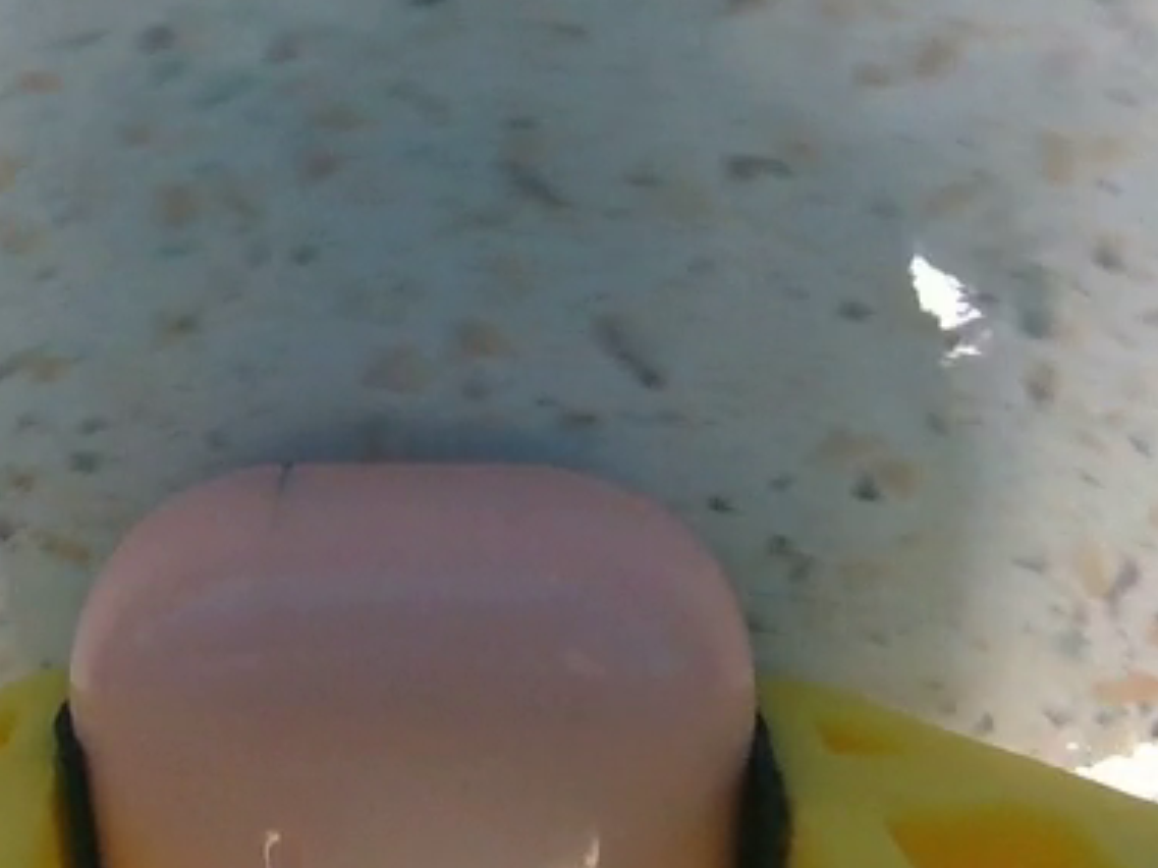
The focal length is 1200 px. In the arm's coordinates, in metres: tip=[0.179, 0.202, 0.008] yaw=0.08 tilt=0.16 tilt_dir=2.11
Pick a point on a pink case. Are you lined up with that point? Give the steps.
Pink case: pixel (407, 747)
Where the gripper would land: (428, 747)
Gap right in the picture ≈ 0.000 m
Gap up in the picture ≈ 0.013 m
Picture right, in the arm's axes = (cos(yaw), sin(yaw)) = (cos(0.08), sin(0.08)) = (0.997, 0.080)
Picture up, in the arm's axes = (-sin(yaw), cos(yaw)) = (-0.080, 0.997)
Move = gap right × picture right + gap up × picture up = 0.000 × (0.997, 0.080) + 0.013 × (-0.080, 0.997) = (-0.001, 0.013) m
Target = tip + move = (0.179, 0.202) + (-0.001, 0.013) = (0.178, 0.215) m
Distance to move = √((-0.001)² + 0.013²) = 0.013 m
Lined up (within 0.02 m)? 0.013 < 0.02, so yes
